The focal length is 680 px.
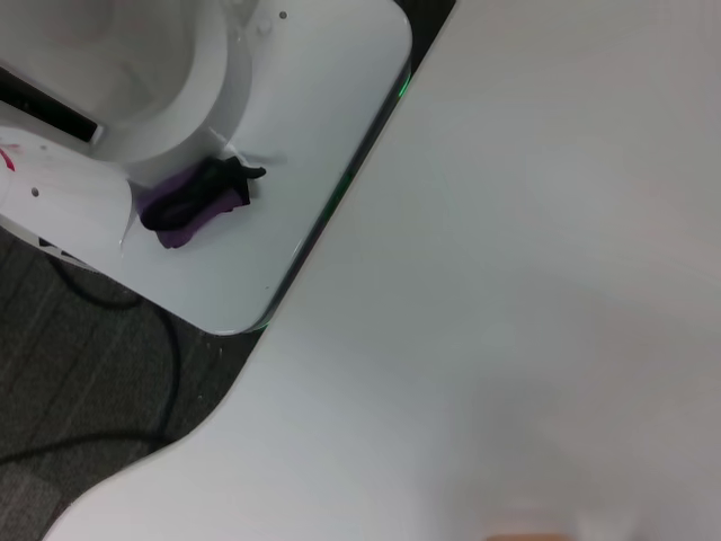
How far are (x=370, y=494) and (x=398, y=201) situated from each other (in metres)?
0.08

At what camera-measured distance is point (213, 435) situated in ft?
0.64

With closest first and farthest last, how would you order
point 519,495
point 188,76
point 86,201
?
point 519,495 < point 188,76 < point 86,201

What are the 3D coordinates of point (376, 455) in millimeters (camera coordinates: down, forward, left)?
(52, 193, -3)

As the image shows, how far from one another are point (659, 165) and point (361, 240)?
0.09 m

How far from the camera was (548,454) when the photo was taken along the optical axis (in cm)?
19.2

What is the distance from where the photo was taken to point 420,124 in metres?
0.20

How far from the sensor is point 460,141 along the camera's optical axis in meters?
0.20

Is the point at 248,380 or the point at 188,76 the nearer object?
the point at 248,380

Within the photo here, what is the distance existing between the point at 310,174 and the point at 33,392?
0.60 meters

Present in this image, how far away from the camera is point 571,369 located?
0.631ft

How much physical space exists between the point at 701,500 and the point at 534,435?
0.05 metres

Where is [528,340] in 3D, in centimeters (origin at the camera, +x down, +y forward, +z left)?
(1.9, 19.3, -4.5)

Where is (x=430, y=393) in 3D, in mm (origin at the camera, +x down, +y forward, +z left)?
(35, 194, -18)

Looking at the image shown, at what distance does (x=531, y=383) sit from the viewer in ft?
0.63

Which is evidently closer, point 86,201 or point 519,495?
point 519,495

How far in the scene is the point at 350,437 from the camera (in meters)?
0.19

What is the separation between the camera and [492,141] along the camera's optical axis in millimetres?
196

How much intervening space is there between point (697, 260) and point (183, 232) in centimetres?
55.5

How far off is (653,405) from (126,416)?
2.985ft

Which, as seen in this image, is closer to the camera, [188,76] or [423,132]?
[423,132]

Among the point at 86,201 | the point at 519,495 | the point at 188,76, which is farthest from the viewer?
the point at 86,201

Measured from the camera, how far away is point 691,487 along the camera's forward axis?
7.46 inches
